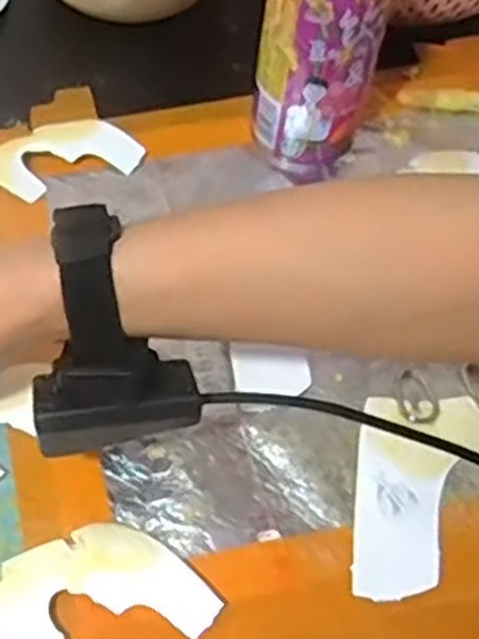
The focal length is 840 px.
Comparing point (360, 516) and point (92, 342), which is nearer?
point (92, 342)

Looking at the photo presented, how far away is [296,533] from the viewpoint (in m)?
0.394

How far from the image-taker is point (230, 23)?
59.2 cm

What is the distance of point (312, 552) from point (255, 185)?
0.231 meters

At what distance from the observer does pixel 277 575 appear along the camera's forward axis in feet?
1.243

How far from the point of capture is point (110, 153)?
0.505 metres

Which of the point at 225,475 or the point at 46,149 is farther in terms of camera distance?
the point at 46,149

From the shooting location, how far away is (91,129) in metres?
0.510

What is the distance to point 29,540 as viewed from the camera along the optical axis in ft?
1.218

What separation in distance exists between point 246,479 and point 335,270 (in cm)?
14.2

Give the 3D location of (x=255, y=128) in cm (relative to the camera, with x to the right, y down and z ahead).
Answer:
(0.8, -11.5, 51.9)

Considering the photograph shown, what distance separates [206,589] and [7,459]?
0.112m

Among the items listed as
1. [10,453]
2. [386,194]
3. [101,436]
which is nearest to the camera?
[386,194]

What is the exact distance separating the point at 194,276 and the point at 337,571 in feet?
0.531

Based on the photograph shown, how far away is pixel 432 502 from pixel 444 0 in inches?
12.95

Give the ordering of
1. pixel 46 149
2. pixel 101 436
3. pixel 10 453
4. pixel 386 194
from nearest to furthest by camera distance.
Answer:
pixel 386 194, pixel 101 436, pixel 10 453, pixel 46 149

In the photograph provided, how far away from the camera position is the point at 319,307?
316mm

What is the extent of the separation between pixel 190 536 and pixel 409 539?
9.9 cm

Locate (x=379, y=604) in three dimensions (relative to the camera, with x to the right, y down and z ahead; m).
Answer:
(0.061, 0.126, 0.379)

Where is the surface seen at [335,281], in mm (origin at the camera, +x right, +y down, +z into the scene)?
(33, -13, 306)

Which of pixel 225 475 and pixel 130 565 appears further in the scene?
pixel 225 475

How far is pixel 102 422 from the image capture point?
342 millimetres

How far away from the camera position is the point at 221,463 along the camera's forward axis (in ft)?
1.334
